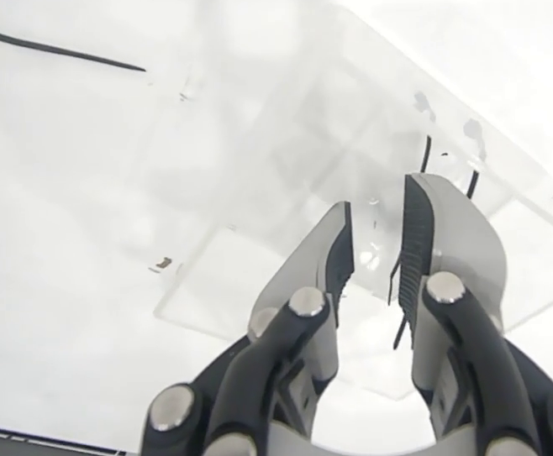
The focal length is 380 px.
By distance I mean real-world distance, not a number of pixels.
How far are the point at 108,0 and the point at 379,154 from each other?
0.085m

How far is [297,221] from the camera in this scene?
14.8 centimetres

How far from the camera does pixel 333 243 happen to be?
0.330 ft

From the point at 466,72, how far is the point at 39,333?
0.747ft

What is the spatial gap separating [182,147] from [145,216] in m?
0.037

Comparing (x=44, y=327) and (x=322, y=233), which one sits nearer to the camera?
(x=322, y=233)

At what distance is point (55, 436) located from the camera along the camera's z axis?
30.8cm

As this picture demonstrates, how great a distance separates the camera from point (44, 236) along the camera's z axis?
17.5 cm

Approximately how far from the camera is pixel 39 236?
175 mm

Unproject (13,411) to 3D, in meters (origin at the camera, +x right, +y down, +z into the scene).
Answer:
(-0.150, 0.108, 0.286)

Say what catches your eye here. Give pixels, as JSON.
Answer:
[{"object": "clear plate", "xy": [544, 259]}]

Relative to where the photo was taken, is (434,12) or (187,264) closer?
(434,12)

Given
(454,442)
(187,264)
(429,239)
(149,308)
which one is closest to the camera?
(454,442)

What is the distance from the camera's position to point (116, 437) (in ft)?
0.985

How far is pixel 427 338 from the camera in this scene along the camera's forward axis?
7.5 centimetres

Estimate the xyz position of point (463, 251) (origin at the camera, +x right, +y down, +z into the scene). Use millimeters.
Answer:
(42, 5, 76)

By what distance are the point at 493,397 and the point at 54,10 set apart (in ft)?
0.453

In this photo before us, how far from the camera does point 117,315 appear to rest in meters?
0.206
